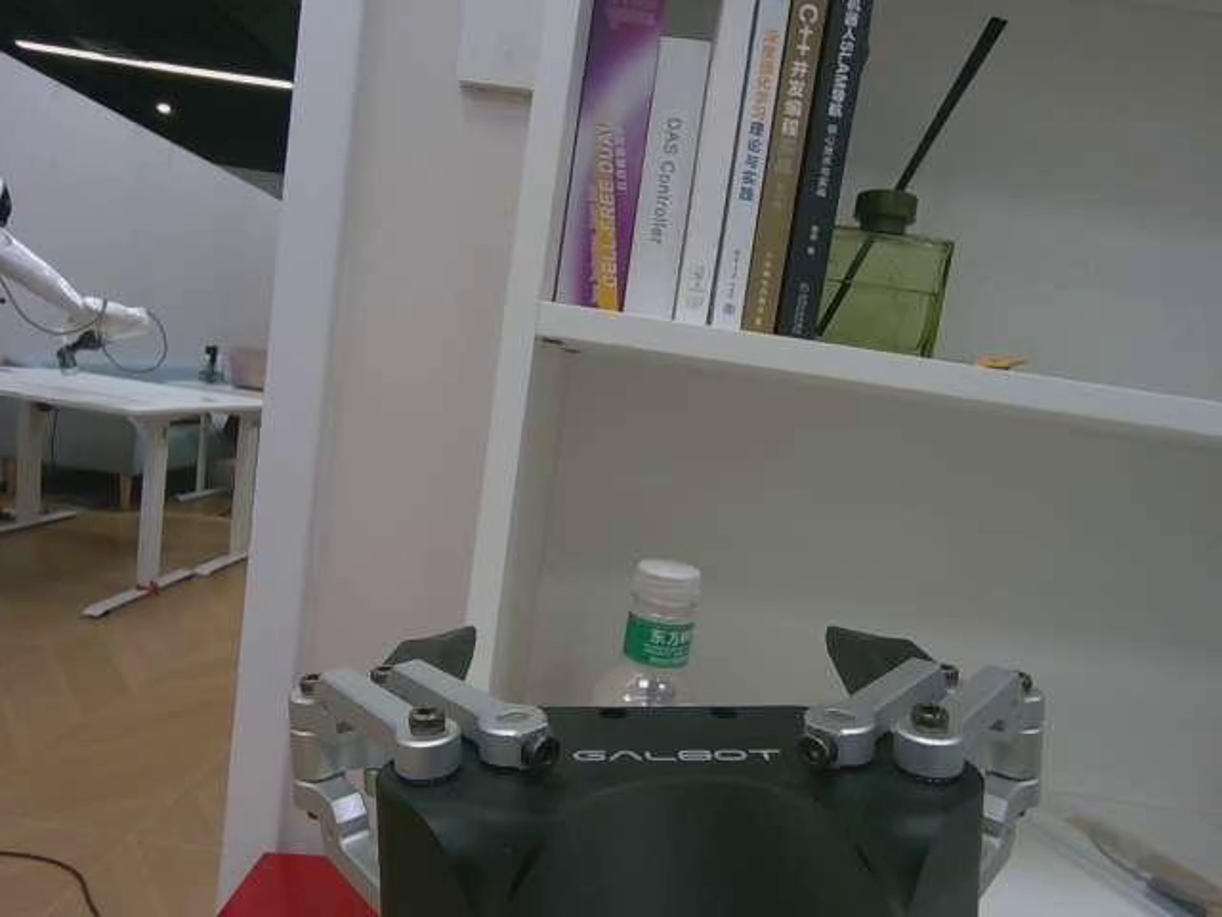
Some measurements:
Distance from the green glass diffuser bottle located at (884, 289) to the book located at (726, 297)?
Around 12.5 cm
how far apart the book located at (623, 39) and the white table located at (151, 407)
Around 252.7 cm
